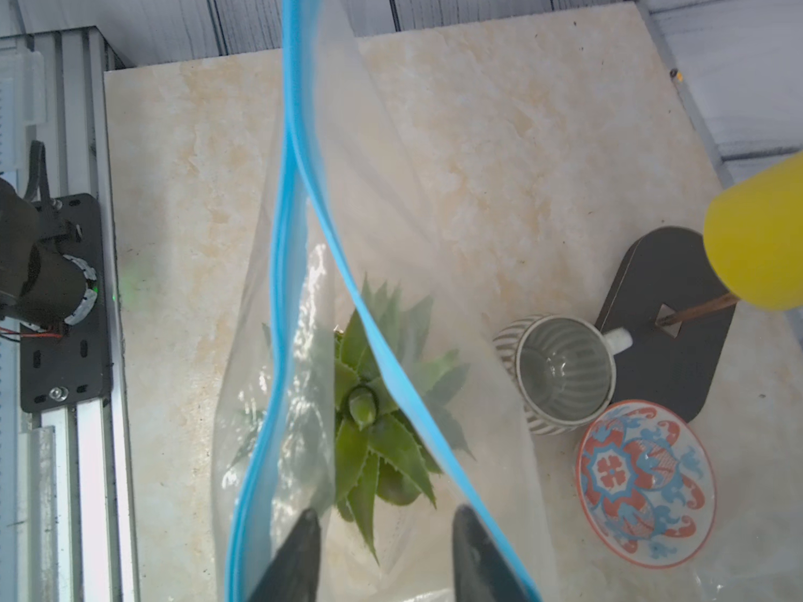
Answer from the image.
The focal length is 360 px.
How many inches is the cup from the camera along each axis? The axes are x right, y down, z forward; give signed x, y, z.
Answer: (6.1, 1.4, 13.2)
